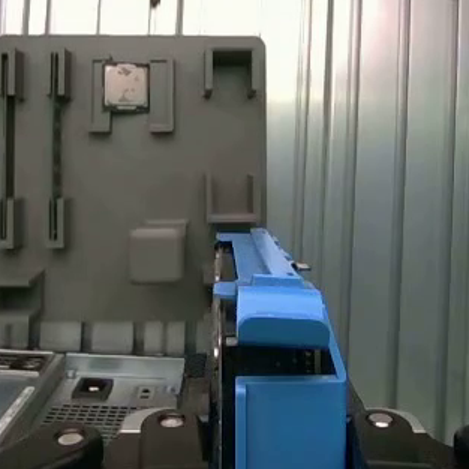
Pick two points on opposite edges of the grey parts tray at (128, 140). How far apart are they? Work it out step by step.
Real span ≈ 21.4 cm
Edge pixels: (125, 36), (125, 319)
Span in the image = 319 − 36 = 283 px
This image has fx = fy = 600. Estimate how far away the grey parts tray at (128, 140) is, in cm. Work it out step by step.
Distance from the camera = focal length × real span ÷ span in the image = 600 × 21.4 ÷ 283 = 45.4 cm
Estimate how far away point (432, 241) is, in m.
0.464
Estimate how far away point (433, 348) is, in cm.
46.1
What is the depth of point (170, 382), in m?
0.424
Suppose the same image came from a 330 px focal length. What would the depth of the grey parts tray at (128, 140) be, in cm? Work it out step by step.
Distance from the camera = focal length × real span ÷ span in the image = 330 × 21.4 ÷ 283 = 25.0 cm
